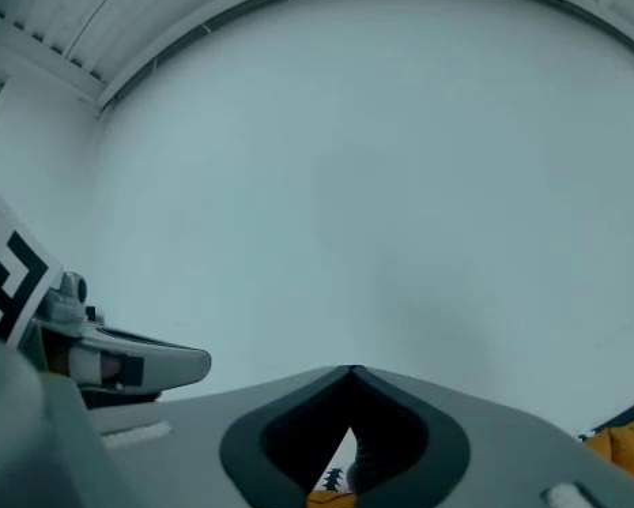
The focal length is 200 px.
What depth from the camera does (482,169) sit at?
1.212 ft

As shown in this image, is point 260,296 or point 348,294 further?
point 260,296

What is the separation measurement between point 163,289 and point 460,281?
34.60 inches

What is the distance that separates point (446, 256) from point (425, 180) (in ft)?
0.591

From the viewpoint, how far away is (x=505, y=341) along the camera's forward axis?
12.22 inches

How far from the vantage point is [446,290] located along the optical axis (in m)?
0.371

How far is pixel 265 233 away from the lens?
528 mm

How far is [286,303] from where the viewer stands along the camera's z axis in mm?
486

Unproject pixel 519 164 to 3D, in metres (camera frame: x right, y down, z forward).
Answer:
(0.475, -0.234, 0.337)

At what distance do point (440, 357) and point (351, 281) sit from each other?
25.9cm

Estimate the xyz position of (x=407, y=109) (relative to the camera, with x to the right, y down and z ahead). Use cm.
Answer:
(21.9, -38.1, 44.5)

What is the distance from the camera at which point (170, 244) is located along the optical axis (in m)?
0.654

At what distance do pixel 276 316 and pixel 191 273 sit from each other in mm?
325

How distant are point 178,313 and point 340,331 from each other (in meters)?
0.529

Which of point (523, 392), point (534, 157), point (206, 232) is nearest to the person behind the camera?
point (523, 392)

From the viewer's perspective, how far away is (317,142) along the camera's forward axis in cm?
51.4

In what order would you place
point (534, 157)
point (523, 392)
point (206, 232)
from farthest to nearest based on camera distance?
point (206, 232) > point (534, 157) > point (523, 392)

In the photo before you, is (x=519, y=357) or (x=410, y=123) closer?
(x=519, y=357)

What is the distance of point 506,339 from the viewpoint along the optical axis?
1.016 ft

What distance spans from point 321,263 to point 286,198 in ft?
0.631

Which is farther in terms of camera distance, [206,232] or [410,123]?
[206,232]

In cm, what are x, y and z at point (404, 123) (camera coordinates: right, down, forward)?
(20.8, -33.4, 44.3)

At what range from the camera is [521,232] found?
0.325 m
